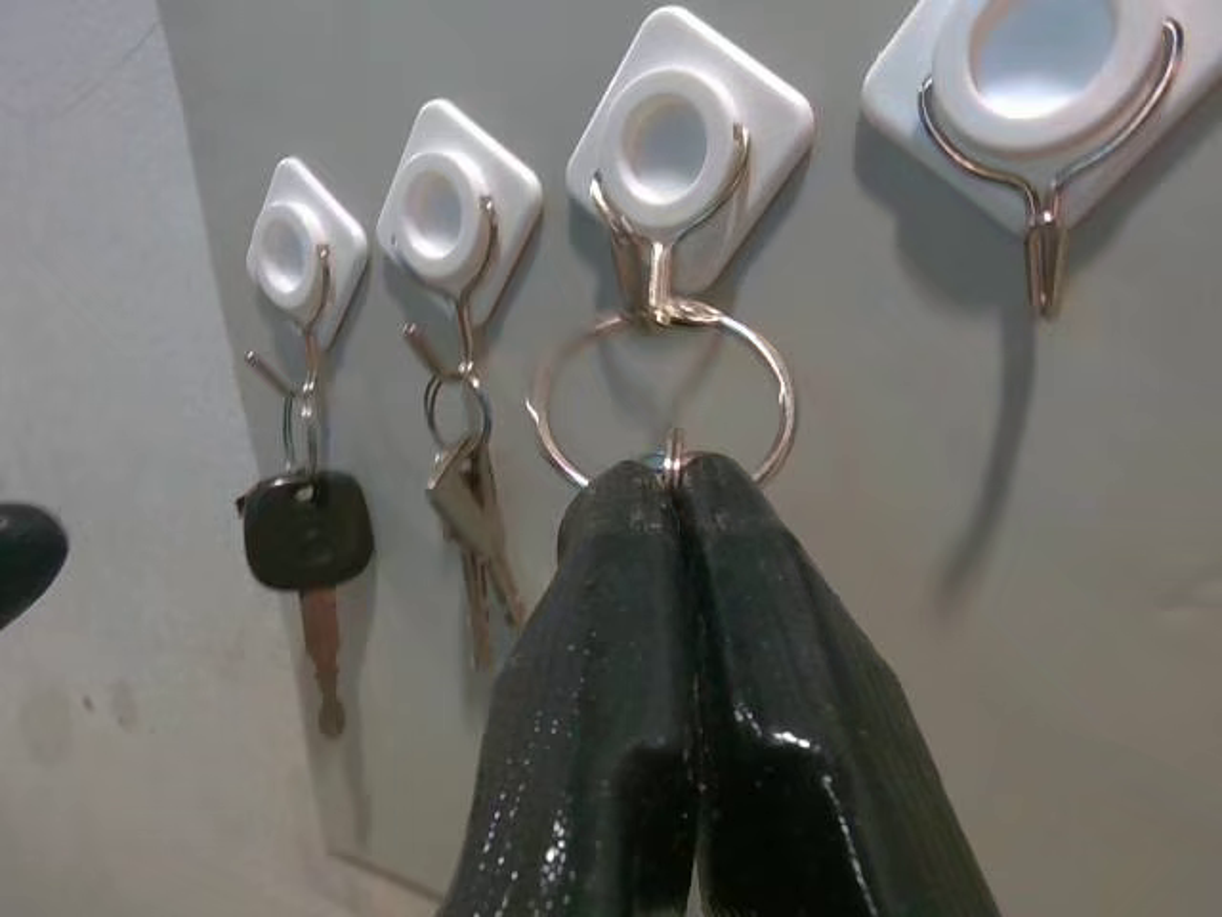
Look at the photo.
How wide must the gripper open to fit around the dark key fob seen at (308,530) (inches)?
About 1.3 inches
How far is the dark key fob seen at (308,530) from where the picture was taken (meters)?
About 0.210 meters
